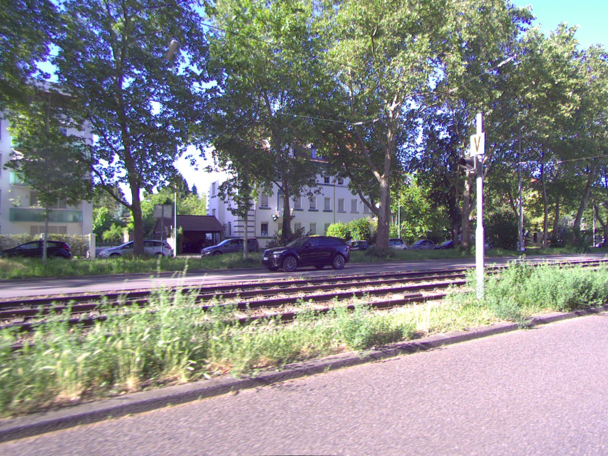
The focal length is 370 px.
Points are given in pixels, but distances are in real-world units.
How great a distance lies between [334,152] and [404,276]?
16.7 metres

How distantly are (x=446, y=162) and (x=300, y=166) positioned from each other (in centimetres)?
2484

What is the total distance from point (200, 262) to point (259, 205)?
24.7 metres

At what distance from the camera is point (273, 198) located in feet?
148

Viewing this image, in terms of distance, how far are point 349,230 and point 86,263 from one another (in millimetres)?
33180

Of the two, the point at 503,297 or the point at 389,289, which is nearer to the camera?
the point at 503,297

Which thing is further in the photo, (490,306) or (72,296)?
(72,296)

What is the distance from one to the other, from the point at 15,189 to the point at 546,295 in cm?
3848

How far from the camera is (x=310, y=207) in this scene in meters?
47.7

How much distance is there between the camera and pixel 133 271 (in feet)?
54.3

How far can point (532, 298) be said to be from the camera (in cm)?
703

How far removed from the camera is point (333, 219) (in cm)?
4967

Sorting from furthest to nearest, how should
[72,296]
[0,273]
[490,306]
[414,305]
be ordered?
[0,273], [72,296], [414,305], [490,306]

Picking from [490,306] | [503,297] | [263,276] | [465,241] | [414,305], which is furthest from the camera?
[465,241]

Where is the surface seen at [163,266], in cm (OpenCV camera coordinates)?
(-663, 175, 1762)

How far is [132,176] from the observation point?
21048 millimetres

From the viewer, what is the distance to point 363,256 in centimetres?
2433

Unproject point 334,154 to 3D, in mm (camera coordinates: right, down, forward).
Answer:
(2408, -5609, 29666)

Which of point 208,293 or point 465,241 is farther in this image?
point 465,241

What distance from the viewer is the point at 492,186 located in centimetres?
4472

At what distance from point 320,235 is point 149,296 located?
129ft

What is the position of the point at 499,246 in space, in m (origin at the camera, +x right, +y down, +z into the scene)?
(20.71, 1.88, 39.72)

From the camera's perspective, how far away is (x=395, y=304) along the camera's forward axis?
836 centimetres
